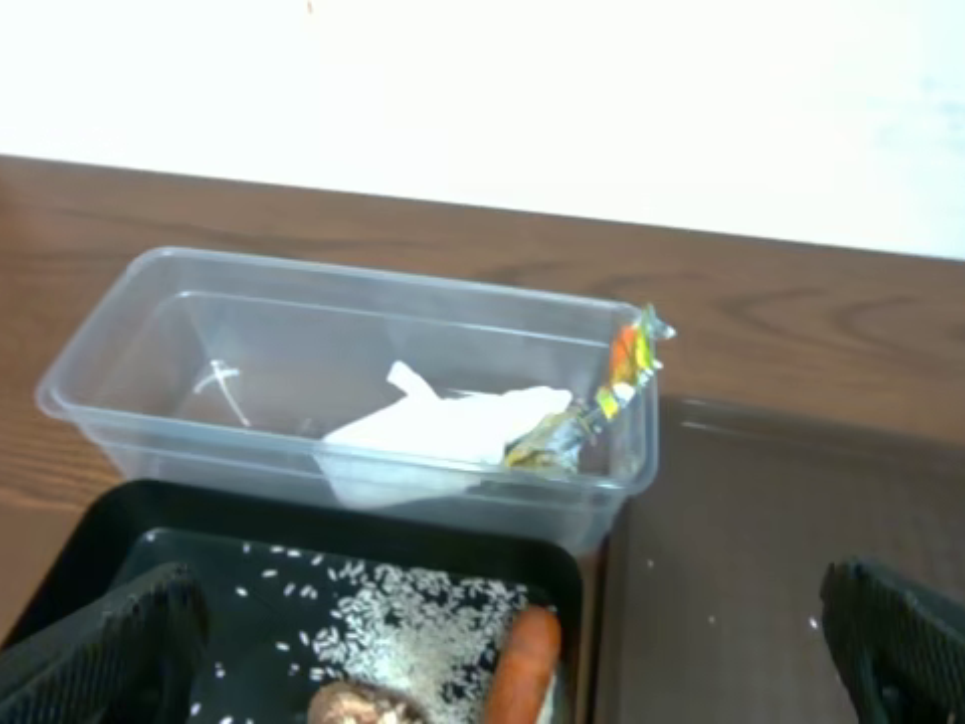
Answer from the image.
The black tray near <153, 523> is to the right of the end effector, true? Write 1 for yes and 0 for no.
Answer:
0
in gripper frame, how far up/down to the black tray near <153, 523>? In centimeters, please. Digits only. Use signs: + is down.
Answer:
17.9
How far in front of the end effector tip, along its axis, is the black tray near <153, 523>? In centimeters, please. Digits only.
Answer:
22.8
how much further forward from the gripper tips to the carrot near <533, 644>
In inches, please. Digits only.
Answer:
6.3
